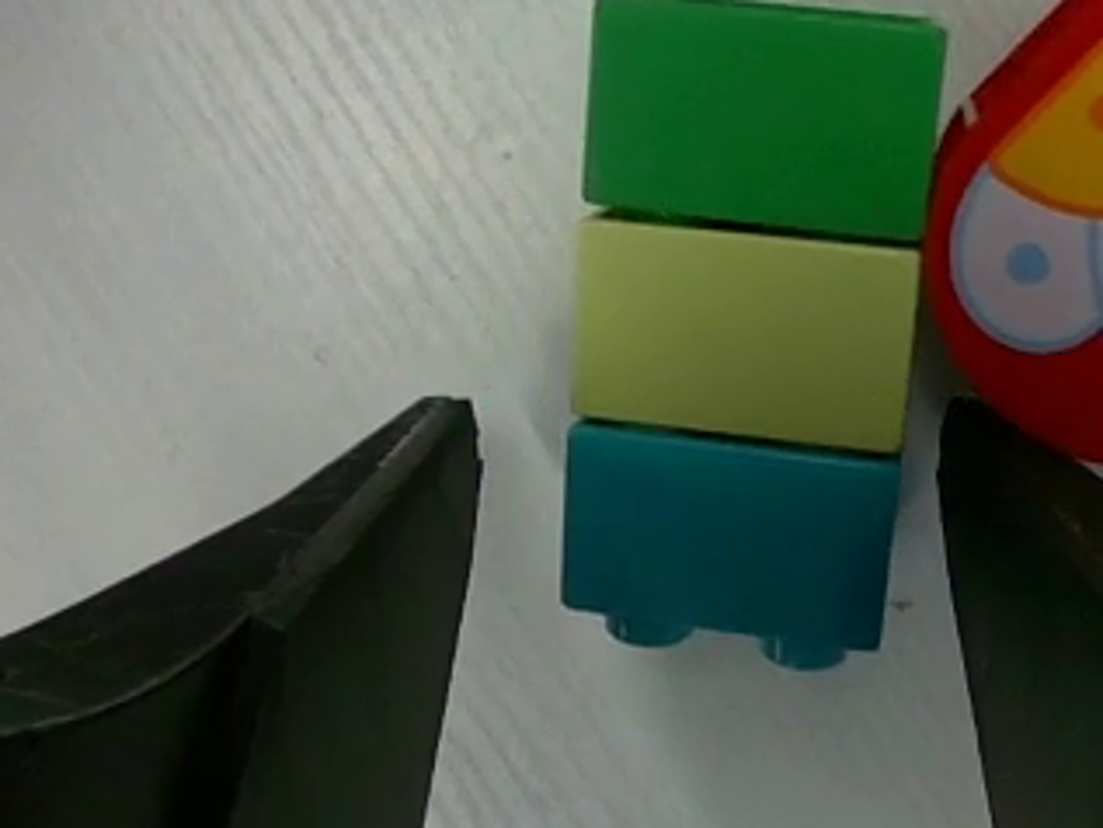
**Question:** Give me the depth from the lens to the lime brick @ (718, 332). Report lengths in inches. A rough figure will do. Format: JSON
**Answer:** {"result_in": 5}

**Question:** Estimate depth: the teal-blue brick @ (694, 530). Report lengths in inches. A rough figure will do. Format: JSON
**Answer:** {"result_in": 5}

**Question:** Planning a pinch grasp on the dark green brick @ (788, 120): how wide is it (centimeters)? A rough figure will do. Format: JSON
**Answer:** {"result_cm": 2}

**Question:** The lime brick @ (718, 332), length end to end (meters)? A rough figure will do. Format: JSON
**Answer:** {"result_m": 0.03}

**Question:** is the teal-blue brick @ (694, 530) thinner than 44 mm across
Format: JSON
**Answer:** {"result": true}

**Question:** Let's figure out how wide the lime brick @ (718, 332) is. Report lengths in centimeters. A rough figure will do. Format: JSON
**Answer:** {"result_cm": 2}

